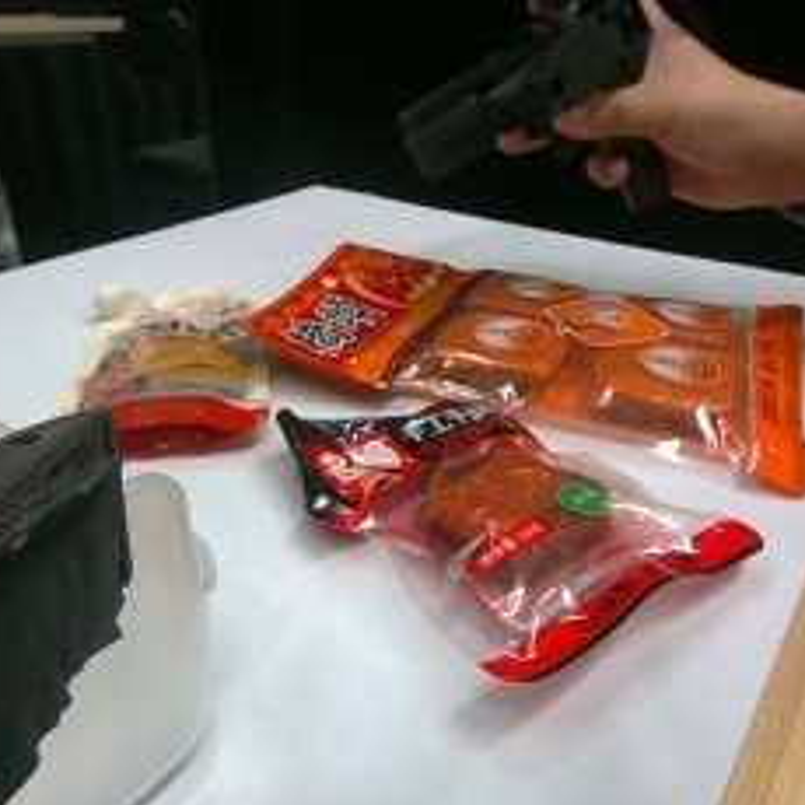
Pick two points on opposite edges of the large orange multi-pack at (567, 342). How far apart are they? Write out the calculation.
True span ≈ 26.1 cm
Edges: (307, 277), (803, 401)
Span in the image = √((803 − 307)² + (401 − 277)²) = 511 px
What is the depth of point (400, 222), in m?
0.624
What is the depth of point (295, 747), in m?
0.193
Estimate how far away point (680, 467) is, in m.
0.311
